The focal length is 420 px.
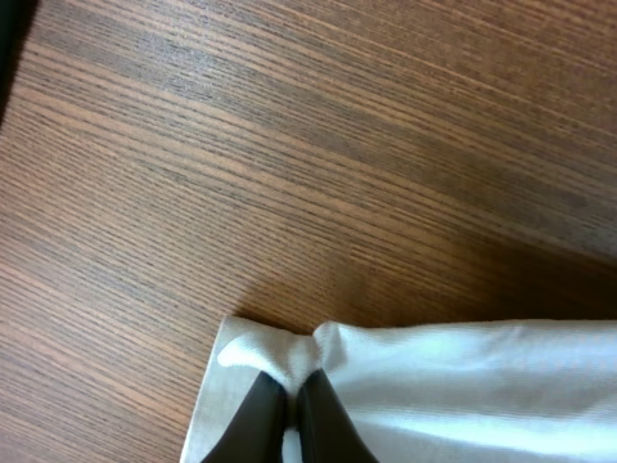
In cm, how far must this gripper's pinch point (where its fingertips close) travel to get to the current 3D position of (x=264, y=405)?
2.5

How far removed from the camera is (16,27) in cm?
13.7

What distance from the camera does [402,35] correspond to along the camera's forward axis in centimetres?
12.6

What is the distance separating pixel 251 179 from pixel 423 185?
0.187ft

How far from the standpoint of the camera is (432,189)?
0.137 meters

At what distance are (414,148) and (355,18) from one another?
43mm

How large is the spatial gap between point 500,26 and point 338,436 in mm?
121

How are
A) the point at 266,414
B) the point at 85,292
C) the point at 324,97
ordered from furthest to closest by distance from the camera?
the point at 85,292 → the point at 324,97 → the point at 266,414

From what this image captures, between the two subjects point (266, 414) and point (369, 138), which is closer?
point (266, 414)

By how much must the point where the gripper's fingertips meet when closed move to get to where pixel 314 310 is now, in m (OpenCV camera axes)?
(0.006, -0.005, 0.056)

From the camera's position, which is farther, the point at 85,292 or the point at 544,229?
the point at 85,292

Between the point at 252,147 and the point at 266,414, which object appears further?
the point at 252,147

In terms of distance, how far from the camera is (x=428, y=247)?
0.141 metres

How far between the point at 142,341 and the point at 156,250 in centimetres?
3.9

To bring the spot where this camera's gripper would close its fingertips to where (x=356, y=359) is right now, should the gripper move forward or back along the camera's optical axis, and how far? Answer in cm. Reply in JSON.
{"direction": "forward", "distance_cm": 5.0}

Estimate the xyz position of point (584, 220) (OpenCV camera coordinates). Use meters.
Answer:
(0.088, -0.003, 0.134)

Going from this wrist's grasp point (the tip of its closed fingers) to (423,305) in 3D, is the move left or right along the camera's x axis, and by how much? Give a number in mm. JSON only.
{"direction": "right", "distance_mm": 44}

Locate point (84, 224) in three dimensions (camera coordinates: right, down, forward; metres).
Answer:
(-0.084, -0.003, 0.152)

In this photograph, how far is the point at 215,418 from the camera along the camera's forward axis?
0.543 feet

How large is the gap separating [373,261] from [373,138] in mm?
42

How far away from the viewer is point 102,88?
0.139m

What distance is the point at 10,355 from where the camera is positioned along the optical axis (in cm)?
17.1

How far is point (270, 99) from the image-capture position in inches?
5.31

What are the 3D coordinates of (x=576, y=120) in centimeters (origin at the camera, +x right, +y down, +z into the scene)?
(8.1, -3.4, 12.7)

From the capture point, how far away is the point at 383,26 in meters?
0.126

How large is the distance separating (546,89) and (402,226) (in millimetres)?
59

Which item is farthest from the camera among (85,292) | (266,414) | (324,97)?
(85,292)
